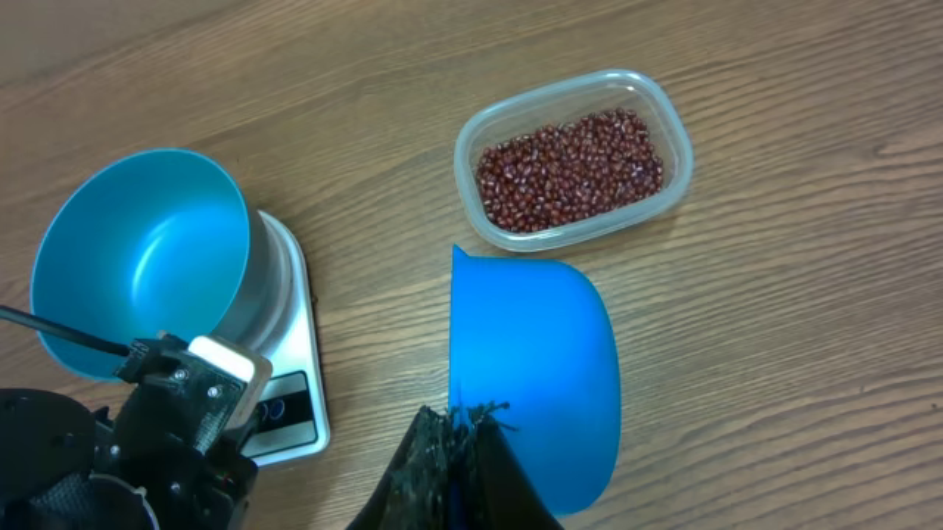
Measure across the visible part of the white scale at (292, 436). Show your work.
Physical size ≈ 18.2 cm
Edges: (286, 460), (289, 232)
Size in pixels = sqrt((289 - 286)^2 + (460 - 232)^2) = 228 px
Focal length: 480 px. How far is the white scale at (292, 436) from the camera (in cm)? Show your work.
Distance = focal length * physical size / size in pixels = 480 * 18.2 / 228 = 38.3 cm
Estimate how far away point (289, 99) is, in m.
0.48
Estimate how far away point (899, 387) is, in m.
0.33
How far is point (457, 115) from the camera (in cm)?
44.3
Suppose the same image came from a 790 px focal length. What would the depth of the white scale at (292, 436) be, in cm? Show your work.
Distance = focal length * physical size / size in pixels = 790 * 18.2 / 228 = 63.1 cm
